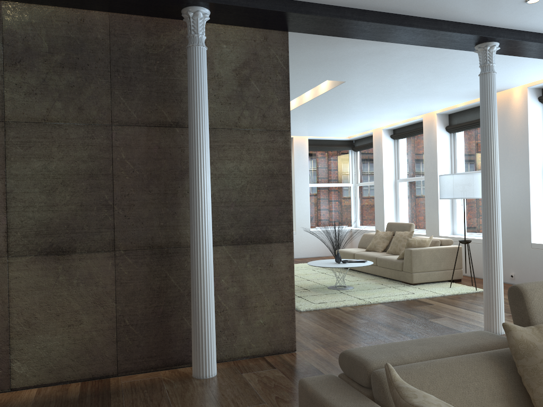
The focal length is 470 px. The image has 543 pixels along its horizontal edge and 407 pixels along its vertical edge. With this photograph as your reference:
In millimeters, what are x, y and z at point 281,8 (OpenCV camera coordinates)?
(83, -1572, 3784)

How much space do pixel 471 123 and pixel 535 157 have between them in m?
1.56

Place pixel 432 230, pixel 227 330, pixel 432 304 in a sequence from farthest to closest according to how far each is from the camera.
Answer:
pixel 432 230
pixel 432 304
pixel 227 330

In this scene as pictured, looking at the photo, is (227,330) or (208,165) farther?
(227,330)

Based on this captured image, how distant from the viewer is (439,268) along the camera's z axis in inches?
297

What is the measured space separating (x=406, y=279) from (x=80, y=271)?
5347 mm

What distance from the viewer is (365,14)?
13.3 ft

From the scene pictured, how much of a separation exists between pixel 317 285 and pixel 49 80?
522 centimetres

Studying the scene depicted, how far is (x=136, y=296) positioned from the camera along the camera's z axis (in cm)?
380

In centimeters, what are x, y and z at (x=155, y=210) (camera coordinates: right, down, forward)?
(-95, 6, 385)

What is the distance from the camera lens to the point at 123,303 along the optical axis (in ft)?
12.3

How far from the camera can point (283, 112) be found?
424 cm

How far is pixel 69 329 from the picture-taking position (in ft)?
11.9

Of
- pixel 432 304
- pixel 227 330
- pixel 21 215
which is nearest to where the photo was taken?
pixel 21 215

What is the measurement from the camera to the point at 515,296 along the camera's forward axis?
2159 mm

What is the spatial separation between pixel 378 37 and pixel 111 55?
7.93ft

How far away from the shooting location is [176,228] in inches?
154

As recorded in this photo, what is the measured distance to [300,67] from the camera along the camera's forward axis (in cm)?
568

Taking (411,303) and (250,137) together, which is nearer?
(250,137)

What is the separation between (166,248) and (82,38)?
1784 mm

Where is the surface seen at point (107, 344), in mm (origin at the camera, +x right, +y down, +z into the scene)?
(-1297, 1113, 3716)

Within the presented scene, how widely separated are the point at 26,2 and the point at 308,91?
187 inches
